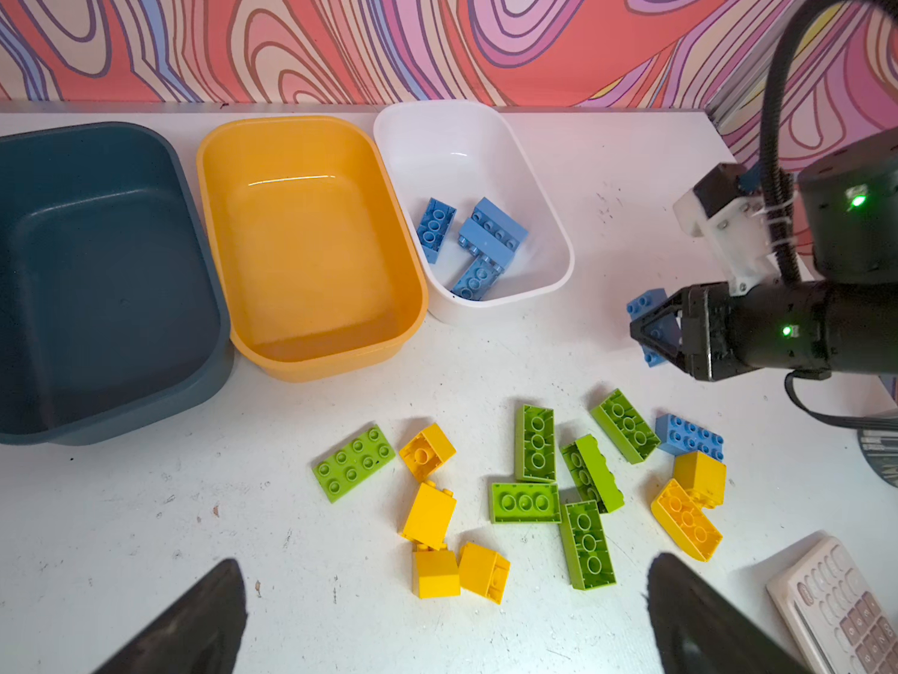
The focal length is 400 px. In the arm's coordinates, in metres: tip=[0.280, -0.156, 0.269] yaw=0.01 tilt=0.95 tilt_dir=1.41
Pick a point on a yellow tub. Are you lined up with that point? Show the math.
Yellow tub: at (319, 266)
Where the gripper would land if it went straight down: (361, 577)
Offset right in the image: about -0.063 m
Offset up in the image: about 0.263 m
Image right, in the arm's axes = (cos(yaw), sin(yaw)) = (cos(0.01), sin(0.01)) = (1.000, 0.010)
Image up, in the arm's axes = (-sin(yaw), cos(yaw)) = (-0.010, 1.000)
Move = offset right * image right + offset up * image up = -0.063 * (1.000, 0.010) + 0.263 * (-0.010, 1.000) = (-0.066, 0.262) m
Target = tip + move = (0.280, -0.156) + (-0.066, 0.262) = (0.214, 0.106) m
Length of the move = sqrt((-0.066)^2 + 0.262^2) = 0.270 m
Lined up (within 0.02 m)? 0.270 >= 0.02, so no
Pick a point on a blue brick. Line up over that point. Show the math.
Blue brick: at (684, 437)
Where the gripper would land if it went straight down: (361, 577)
Offset right in the image: about 0.316 m
Offset up in the image: about 0.116 m
Image right, in the arm's axes = (cos(yaw), sin(yaw)) = (cos(0.01), sin(0.01)) = (1.000, 0.010)
Image up, in the arm's axes = (-sin(yaw), cos(yaw)) = (-0.010, 1.000)
Move = offset right * image right + offset up * image up = 0.316 * (1.000, 0.010) + 0.116 * (-0.010, 1.000) = (0.315, 0.119) m
Target = tip + move = (0.280, -0.156) + (0.315, 0.119) = (0.595, -0.037) m
Length of the move = sqrt(0.315^2 + 0.119^2) = 0.337 m
Lined up before moving (within 0.02 m)? 0.337 >= 0.02, so no
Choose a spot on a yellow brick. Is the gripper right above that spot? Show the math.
Yellow brick: at (700, 475)
Where the gripper would land if it went straight down: (361, 577)
Offset right in the image: about 0.312 m
Offset up in the image: about 0.079 m
Image right, in the arm's axes = (cos(yaw), sin(yaw)) = (cos(0.01), sin(0.01)) = (1.000, 0.010)
Image up, in the arm's axes = (-sin(yaw), cos(yaw)) = (-0.010, 1.000)
Move = offset right * image right + offset up * image up = 0.312 * (1.000, 0.010) + 0.079 * (-0.010, 1.000) = (0.311, 0.082) m
Target = tip + move = (0.280, -0.156) + (0.311, 0.082) = (0.591, -0.074) m
Length of the move = sqrt(0.311^2 + 0.082^2) = 0.322 m
Lined up (within 0.02 m)? 0.322 >= 0.02, so no
